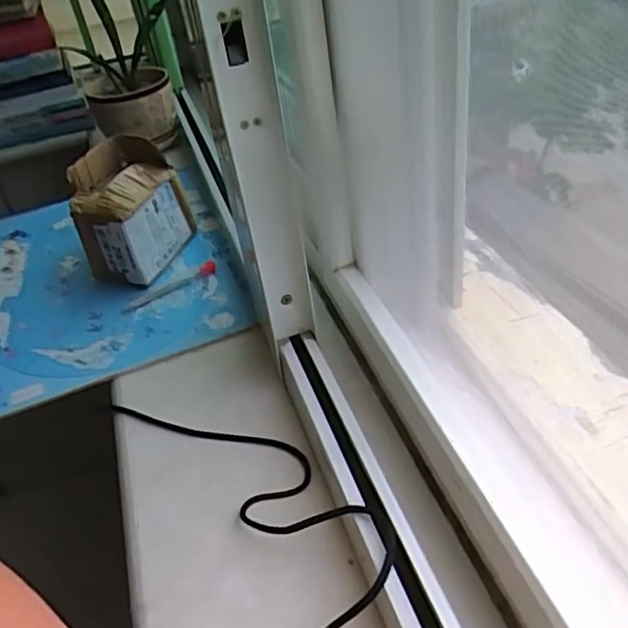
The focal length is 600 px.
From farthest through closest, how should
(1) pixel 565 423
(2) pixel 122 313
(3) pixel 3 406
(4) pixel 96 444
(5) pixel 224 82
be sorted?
(4) pixel 96 444, (2) pixel 122 313, (3) pixel 3 406, (1) pixel 565 423, (5) pixel 224 82

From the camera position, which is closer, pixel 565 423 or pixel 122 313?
pixel 565 423

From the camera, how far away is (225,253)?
695mm

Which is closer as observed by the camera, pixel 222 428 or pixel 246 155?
pixel 246 155

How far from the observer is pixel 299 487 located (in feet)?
1.47

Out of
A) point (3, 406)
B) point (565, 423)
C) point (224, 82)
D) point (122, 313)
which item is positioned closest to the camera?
point (224, 82)

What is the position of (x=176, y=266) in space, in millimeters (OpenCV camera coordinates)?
(-154, -54, 679)

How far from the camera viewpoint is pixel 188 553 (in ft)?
1.39

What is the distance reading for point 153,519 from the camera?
45.4 centimetres

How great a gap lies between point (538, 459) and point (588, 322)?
34.1 cm

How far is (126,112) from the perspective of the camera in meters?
0.84

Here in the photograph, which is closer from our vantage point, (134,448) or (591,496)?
(591,496)

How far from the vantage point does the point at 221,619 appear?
38.6cm

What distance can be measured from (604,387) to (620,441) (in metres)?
0.06

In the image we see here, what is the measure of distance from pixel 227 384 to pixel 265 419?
0.06 meters

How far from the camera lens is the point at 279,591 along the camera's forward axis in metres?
0.39

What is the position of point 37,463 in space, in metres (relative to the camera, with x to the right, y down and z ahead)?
(-0.629, 0.340, 1.375)

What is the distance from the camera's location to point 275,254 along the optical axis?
18.88 inches

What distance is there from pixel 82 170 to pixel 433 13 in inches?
16.55

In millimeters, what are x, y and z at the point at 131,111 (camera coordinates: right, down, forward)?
(-253, -281, 838)

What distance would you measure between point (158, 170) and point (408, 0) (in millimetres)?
361

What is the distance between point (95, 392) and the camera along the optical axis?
0.56 metres

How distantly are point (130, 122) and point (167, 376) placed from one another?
46.6 cm
